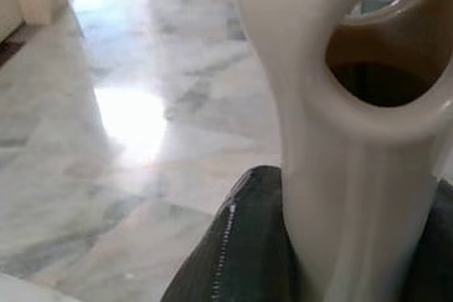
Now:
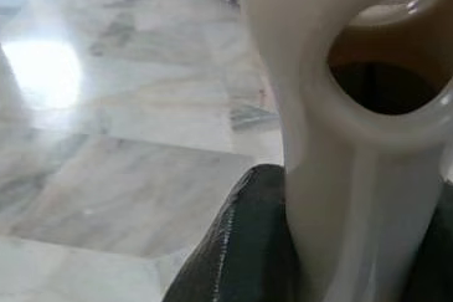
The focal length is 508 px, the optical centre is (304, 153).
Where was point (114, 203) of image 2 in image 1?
[155, 270]
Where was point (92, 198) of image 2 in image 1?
[136, 262]
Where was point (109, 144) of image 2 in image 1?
[162, 209]
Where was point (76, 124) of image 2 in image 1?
[136, 186]
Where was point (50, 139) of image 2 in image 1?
[110, 198]
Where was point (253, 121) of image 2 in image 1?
hidden
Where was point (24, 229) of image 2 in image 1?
[67, 285]
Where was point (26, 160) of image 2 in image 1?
[85, 216]
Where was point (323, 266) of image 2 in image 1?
on the gripper
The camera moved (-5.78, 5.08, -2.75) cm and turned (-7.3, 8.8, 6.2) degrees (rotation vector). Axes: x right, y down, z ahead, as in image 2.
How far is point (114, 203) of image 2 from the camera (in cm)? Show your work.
Same point in image 1: (155, 270)
Lens distortion: small
With the camera's turn undone = (155, 270) rotated by (7.3, -8.8, -6.2) degrees = (81, 228)
Parallax in x = 81 - 114 = -33 px
Pixels from centre = 81 - 304 = -223 px
Depth = (focal length * move right - pixels from centre * move ahead) / parallax = (508 * (-5.78) - (-223) * (-2.75)) / (-33) = (-2936.24 - 613.25) / (-33) = -3549.49 / (-33) = 107.6 cm
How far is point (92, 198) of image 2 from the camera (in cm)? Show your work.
Same point in image 1: (136, 262)
Lens distortion: small
With the camera's turn undone = (136, 262) rotated by (7.3, -8.8, -6.2) degrees = (59, 223)
Parallax in x = 59 - 92 = -33 px
Pixels from centre = 59 - 304 = -245 px
Depth = (focal length * move right - pixels from centre * move ahead) / parallax = (508 * (-5.78) - (-245) * (-2.75)) / (-33) = (-2936.24 - 673.75) / (-33) = -3609.99 / (-33) = 109.4 cm
